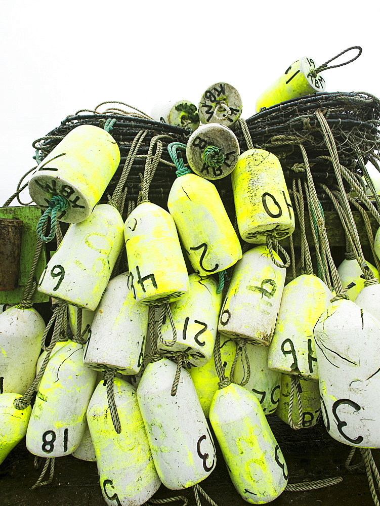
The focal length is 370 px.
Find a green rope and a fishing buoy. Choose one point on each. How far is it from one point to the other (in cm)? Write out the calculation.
Green rope: pixel (52, 213), depth ≈ 76.7 cm
Fishing buoy: pixel (175, 427), depth ≈ 75.4 cm
Offset in the image plane ≈ 50.2 cm
Depth offset = 76.7 − 75.4 = 1.3 cm
Total distance = √(offset in the image plane² + depth offset²) = √(50.2² + 1.3²) = 50.2 cm
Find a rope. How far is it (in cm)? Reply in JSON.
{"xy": [112, 401], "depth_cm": 79.2}
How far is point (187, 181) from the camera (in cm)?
88.7
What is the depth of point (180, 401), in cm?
76.9
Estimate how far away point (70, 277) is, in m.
0.80
